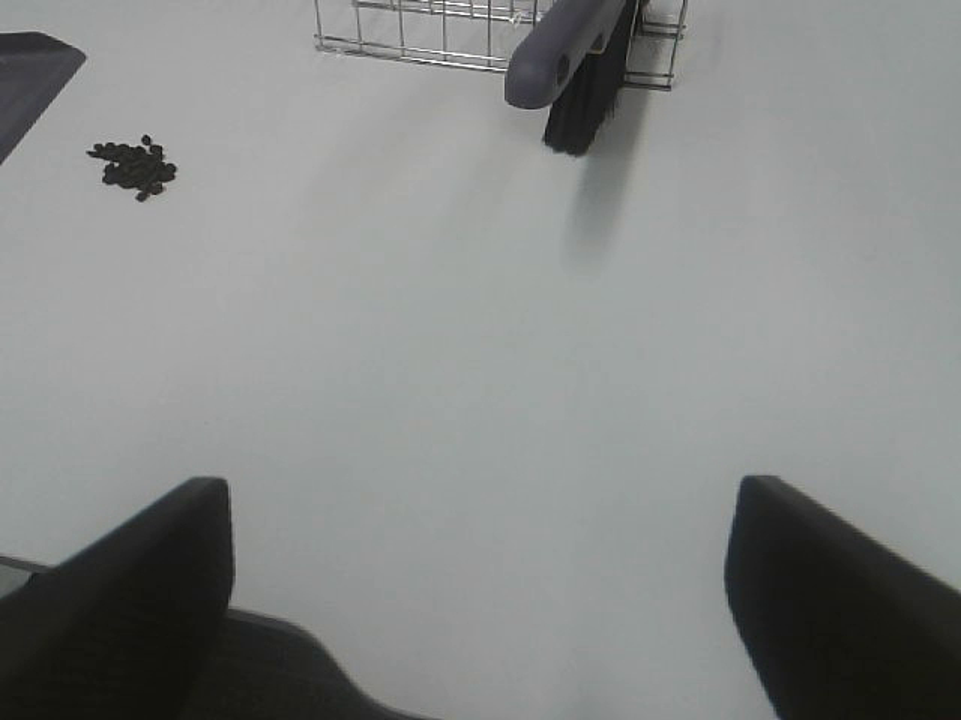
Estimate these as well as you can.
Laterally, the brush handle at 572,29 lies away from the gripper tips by 53mm right.
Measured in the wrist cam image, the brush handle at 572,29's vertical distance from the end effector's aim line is 80mm up.
